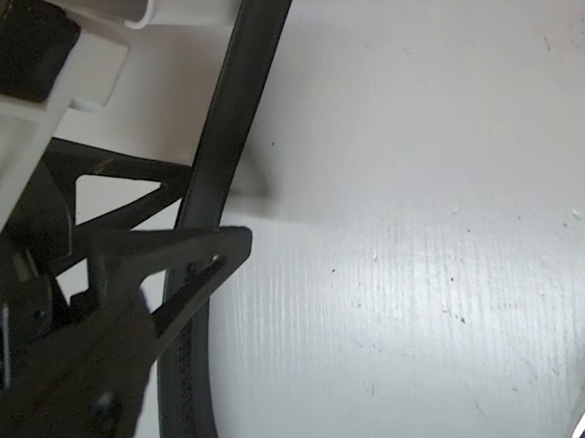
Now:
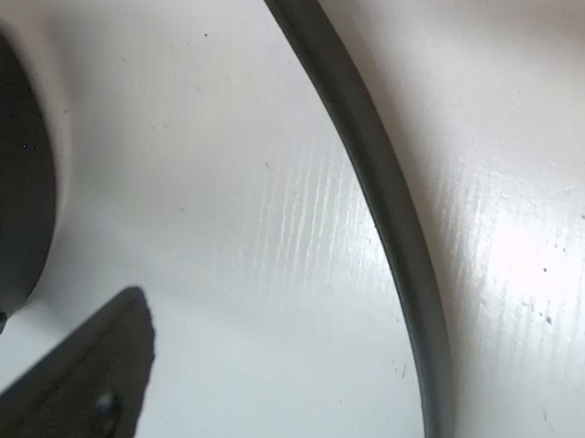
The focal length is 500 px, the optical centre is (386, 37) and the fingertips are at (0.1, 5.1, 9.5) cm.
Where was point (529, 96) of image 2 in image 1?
[414, 146]
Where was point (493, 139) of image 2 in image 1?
[397, 187]
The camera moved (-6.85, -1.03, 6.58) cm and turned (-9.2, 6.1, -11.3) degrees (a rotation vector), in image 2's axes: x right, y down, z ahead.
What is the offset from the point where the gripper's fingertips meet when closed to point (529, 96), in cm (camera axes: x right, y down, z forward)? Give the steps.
Match in image 1: (414, 146)
Lens distortion: small
Corrected for the turn = (414, 146) rotated by (9.2, -6.1, 11.3) degrees = (347, 63)
Parallax in x = 347 - 529 = -182 px
Pixels from centre = 347 - 386 = -39 px
Depth = (focal length * move right - pixels from centre * move ahead) / parallax = (500 * (-6.85) - (-39) * 6.58) / (-182) = (-3425 - (-256.62)) / (-182) = -3168.38 / (-182) = 17.4 cm
Right of the camera: about 5.0 cm
Down from the camera: about 1.9 cm
Offset = (right, down, depth) - fingertips = (5.0, 1.9, 17.4) - (0.1, 5.1, 9.5) = (4.9, -3.2, 7.9) cm
Between the fingers? no
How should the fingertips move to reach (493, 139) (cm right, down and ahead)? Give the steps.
Match in image 1: (397, 187)
Lens distortion: small
Corrected for the turn = (397, 187) rotated by (9.2, -6.1, 11.3) degrees = (323, 98)
Parallax in x = 323 - 493 = -170 px
Pixels from centre = 323 - 386 = -63 px
Depth = (focal length * move right - pixels from centre * move ahead) / parallax = (500 * (-6.85) - (-63) * 6.58) / (-170) = (-3425 - (-414.54)) / (-170) = -3010.46 / (-170) = 17.7 cm
Right of the camera: about 3.8 cm
Down from the camera: about 3.4 cm
Offset = (right, down, depth) - fingertips = (3.8, 3.4, 17.7) - (0.1, 5.1, 9.5) = (3.7, -1.7, 8.2) cm
Between the fingers? no
